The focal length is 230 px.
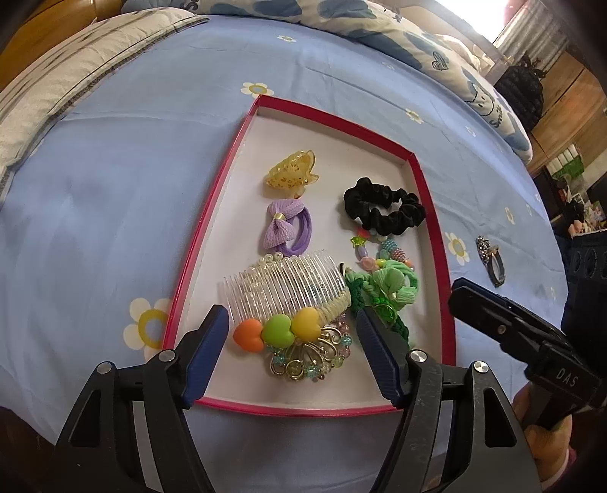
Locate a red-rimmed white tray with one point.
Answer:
(213, 212)

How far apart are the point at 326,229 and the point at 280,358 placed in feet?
0.373

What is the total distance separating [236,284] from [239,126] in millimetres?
176

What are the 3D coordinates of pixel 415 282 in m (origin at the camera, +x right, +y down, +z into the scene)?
(0.110, 0.029, 0.188)

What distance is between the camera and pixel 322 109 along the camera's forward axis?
0.287 m

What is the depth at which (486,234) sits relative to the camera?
0.975 ft

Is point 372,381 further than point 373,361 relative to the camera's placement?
Yes

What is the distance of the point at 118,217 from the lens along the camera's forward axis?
148 millimetres

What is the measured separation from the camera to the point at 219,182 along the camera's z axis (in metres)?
0.159

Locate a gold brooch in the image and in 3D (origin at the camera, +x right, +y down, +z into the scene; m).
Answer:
(307, 358), at (0.009, 0.070, 0.140)

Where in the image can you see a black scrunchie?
(383, 208)

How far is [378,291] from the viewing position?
0.568ft

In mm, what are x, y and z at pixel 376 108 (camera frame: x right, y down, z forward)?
(146, -246, 337)

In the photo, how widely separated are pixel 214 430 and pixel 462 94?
112.7 cm

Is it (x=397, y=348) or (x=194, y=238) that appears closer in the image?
(x=397, y=348)

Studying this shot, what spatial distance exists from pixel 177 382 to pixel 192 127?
9.30 inches

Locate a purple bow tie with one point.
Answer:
(286,231)

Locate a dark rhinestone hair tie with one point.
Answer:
[491, 260]

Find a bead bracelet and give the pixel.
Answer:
[379, 251]

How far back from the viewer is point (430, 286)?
0.661 ft

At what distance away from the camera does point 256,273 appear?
0.499 ft

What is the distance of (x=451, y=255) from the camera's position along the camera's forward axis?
241mm

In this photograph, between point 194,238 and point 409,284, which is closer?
point 194,238
